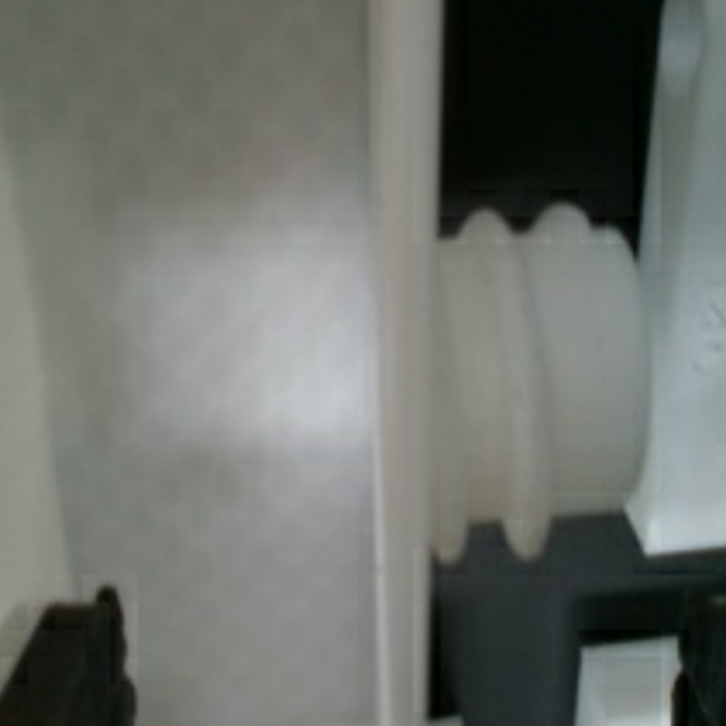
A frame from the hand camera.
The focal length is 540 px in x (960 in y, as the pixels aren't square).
depth reading for the spot at (672, 603):
11.6 centimetres
the spot at (259, 94) distance from viewpoint:
8.8 centimetres
the spot at (259, 94) distance from the spot at (8, 197):
4.3 centimetres
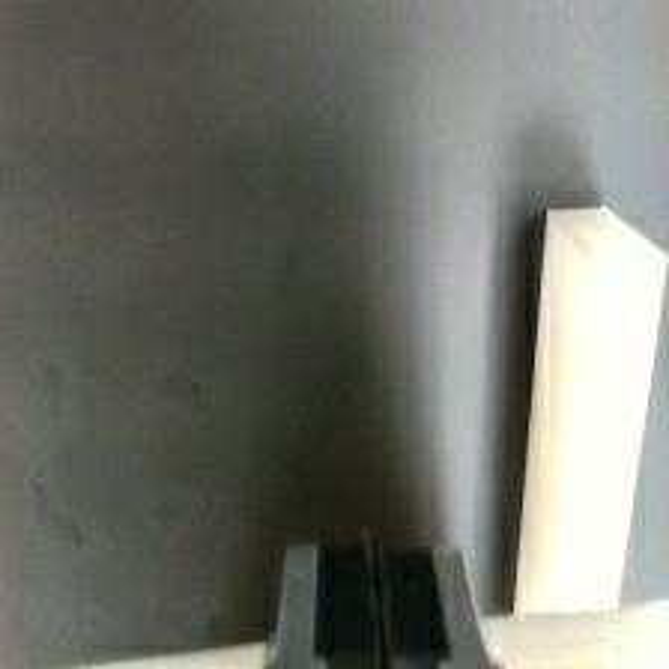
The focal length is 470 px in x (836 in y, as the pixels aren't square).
depth reading for the spot at (147, 97):
14.2 centimetres
the spot at (649, 533) distance from viewpoint:
19.4 centimetres
the spot at (341, 111) distance from the spot at (55, 37):
8.4 centimetres
